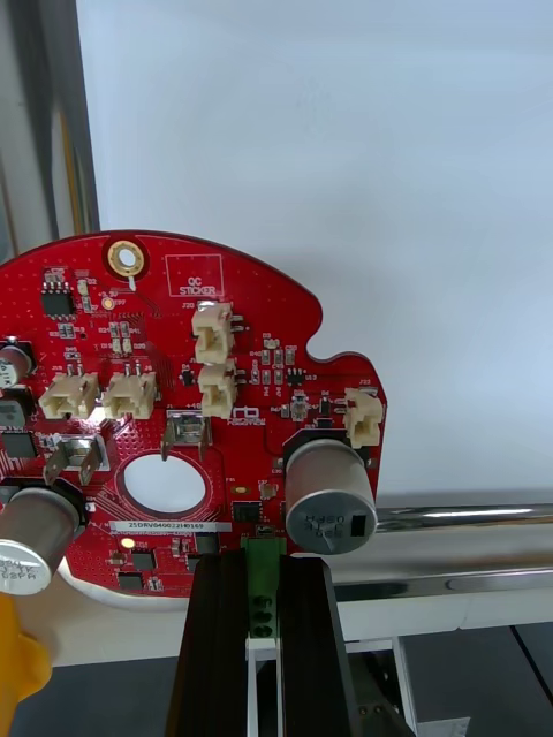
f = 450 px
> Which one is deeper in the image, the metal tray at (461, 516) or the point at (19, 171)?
metal tray at (461, 516)
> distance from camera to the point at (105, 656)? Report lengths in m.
0.236
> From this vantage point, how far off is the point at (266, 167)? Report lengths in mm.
148
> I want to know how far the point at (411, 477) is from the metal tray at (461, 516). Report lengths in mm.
33
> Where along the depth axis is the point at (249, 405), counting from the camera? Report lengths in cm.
9.7
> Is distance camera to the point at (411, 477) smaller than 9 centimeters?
no
